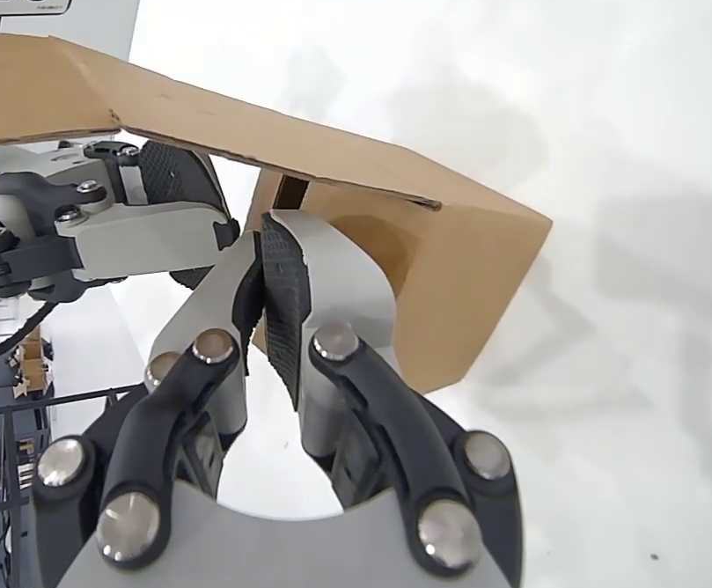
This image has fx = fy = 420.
Input: How much distance lies between the spot at pixel <576, 49> and the spot at pixel <540, 319>, point to point in cm? Return JSON.
Output: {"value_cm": 10.4}
Input: Is it the case that the spot at pixel <326, 489> is closer to the camera than the spot at pixel <38, 228>? Return JSON.
Output: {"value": false}
Input: Need the closer of the spot at pixel <43, 286> and the spot at pixel <155, 320> to the camera. Return JSON.
Output: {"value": "spot at pixel <43, 286>"}
Input: If I'm looking through this camera, how far away is the spot at pixel <576, 49> in cm? Return JSON.
Output: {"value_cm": 15.8}
Input: Checking: how far is the spot at pixel <155, 320> from the spot at pixel <326, 489> in cm? Return JSON.
Output: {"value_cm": 28.1}
